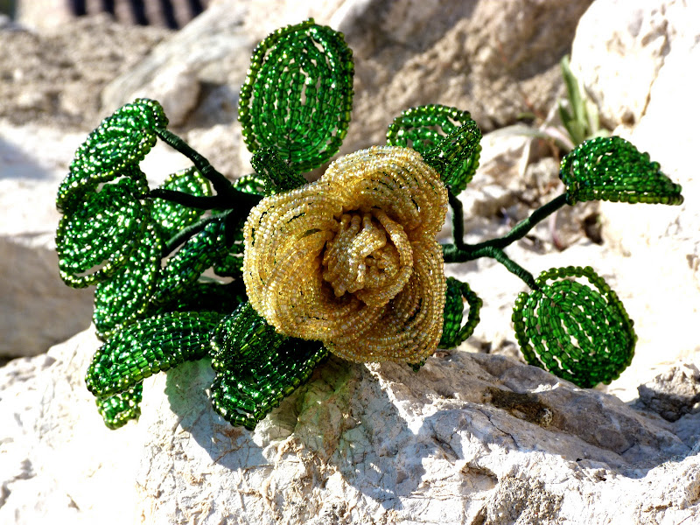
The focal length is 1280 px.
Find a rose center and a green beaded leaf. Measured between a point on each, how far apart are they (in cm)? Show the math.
Rose center: pixel (368, 257), depth ≈ 29.1 cm
Green beaded leaf: pixel (297, 94), depth ≈ 34.8 cm
Gap in the image plane ≈ 4.8 cm
Depth gap = 34.8 - 29.1 = 5.7 cm
Distance = √(gap in the image plane² + depth gap²) = √(4.8² + 5.7²) = 7.5 cm
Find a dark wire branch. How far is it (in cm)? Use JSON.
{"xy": [497, 243], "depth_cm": 34.7}
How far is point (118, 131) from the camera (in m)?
0.323
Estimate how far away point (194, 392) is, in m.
0.323
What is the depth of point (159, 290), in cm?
33.7
